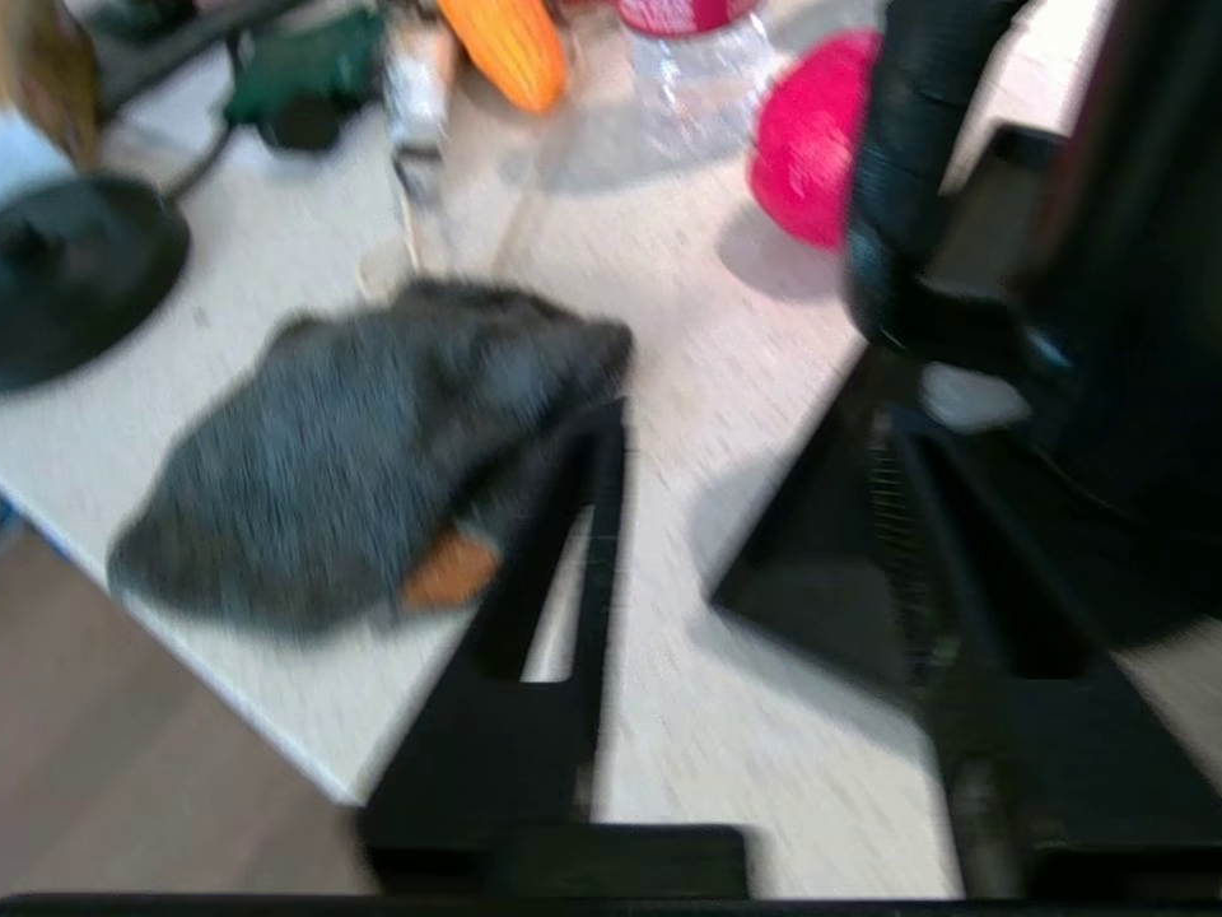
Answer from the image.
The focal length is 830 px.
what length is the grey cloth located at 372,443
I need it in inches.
6 in

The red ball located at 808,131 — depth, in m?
0.29 m

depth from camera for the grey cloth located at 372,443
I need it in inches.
11 in

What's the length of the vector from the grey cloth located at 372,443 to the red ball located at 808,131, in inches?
7 in

